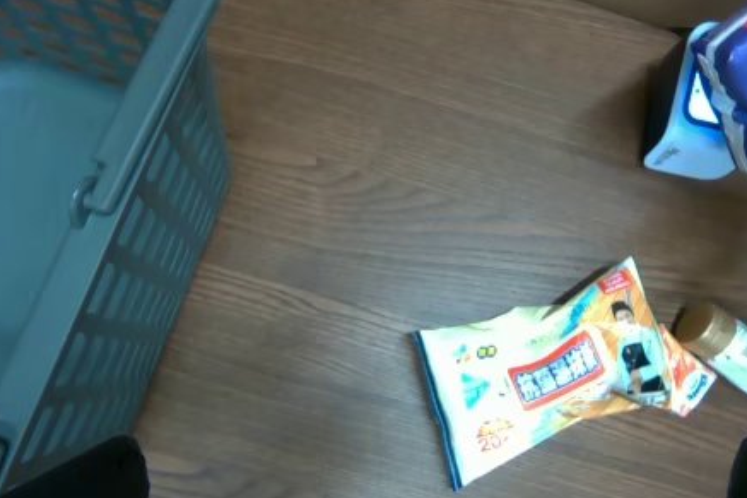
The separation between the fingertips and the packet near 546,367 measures 39.2 cm.
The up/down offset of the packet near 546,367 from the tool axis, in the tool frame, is 20.7 cm down.
